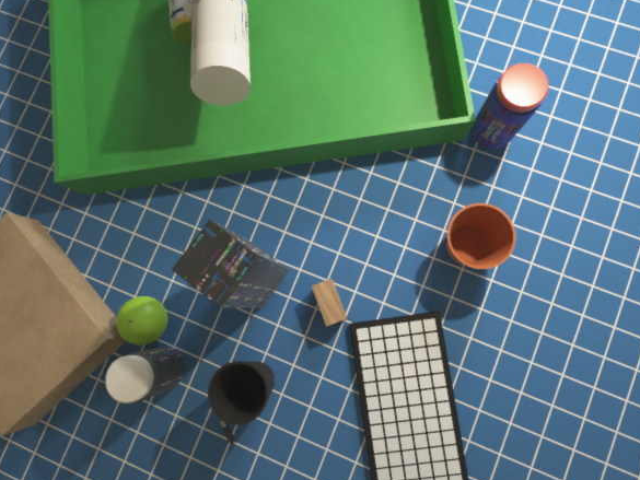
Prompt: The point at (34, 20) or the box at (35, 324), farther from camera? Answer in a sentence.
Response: The point at (34, 20) sits farther back.

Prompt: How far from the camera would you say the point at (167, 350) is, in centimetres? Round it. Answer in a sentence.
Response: The depth is 67 cm.

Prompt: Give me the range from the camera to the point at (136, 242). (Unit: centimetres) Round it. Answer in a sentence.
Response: It's roughly 73 cm from the lens.

